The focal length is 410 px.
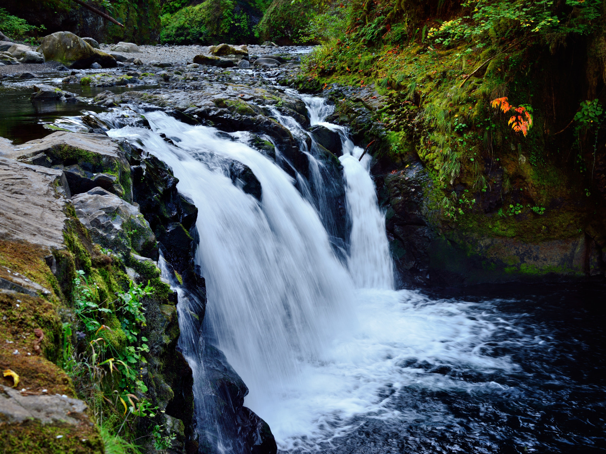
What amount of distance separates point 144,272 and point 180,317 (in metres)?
0.74

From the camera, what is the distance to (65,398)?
130 cm

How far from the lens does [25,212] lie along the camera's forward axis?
2.14 m

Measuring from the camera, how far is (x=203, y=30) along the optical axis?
1164 inches

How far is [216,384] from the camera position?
11.7ft

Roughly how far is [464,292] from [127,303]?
246 inches

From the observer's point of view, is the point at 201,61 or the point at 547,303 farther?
the point at 201,61

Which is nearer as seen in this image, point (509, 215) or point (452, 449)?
point (452, 449)

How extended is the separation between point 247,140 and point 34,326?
603 cm

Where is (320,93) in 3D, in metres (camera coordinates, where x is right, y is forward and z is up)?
(0.46, 10.50, 3.42)

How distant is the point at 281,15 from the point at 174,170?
80.6 feet

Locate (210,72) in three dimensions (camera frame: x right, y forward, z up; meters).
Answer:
(-3.09, 13.73, 5.18)

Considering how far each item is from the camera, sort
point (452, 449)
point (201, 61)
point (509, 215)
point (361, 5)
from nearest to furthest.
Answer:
1. point (452, 449)
2. point (509, 215)
3. point (361, 5)
4. point (201, 61)

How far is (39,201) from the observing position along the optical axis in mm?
2328

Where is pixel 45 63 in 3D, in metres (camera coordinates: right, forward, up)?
(-9.23, 14.66, 5.86)

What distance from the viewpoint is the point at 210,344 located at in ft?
14.0

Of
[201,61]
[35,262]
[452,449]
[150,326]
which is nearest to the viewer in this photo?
[35,262]

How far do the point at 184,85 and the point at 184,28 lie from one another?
2297 cm

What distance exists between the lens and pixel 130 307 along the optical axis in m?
2.36

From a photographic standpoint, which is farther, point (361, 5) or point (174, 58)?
point (174, 58)

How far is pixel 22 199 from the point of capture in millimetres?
2264

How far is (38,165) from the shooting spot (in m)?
2.99

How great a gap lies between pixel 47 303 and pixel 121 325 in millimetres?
693
